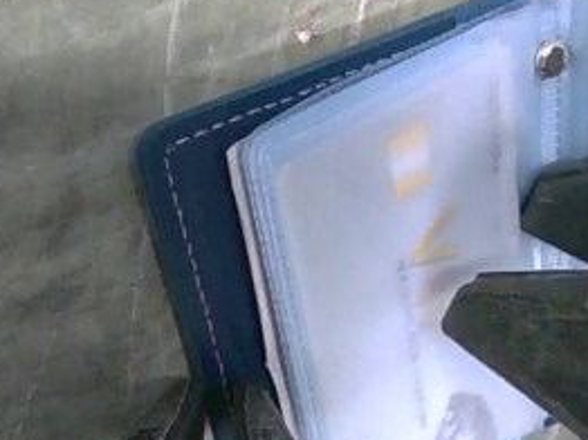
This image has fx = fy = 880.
distance from camera to the spot at pixel x=503, y=277? In metres, please.
0.143 metres
Estimate depth: the spot at pixel x=474, y=99. In metres, please.
0.156 metres
the camera and the spot at pixel x=524, y=205 less than 0.3 metres apart? Answer yes or no.
yes
